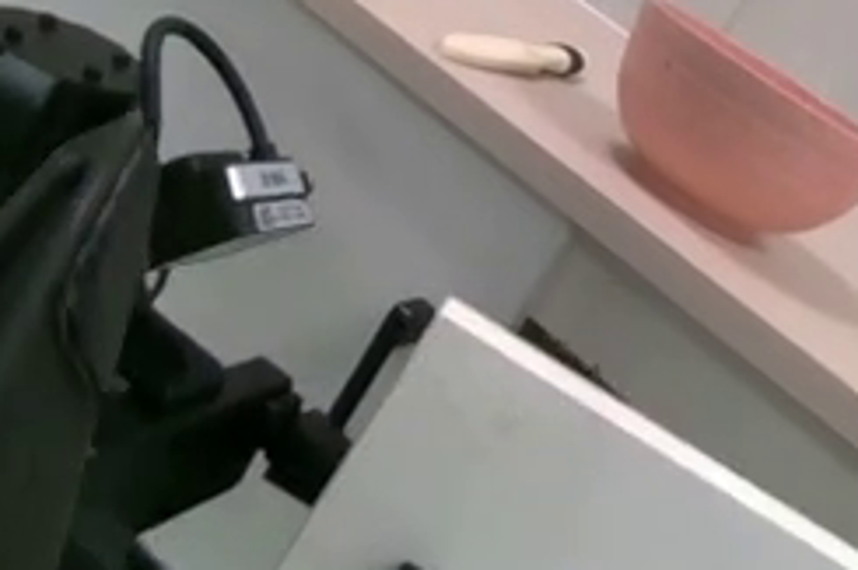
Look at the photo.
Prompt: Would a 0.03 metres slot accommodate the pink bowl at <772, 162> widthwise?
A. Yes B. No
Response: B

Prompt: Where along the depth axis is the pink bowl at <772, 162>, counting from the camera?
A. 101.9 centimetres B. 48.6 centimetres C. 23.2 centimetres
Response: B

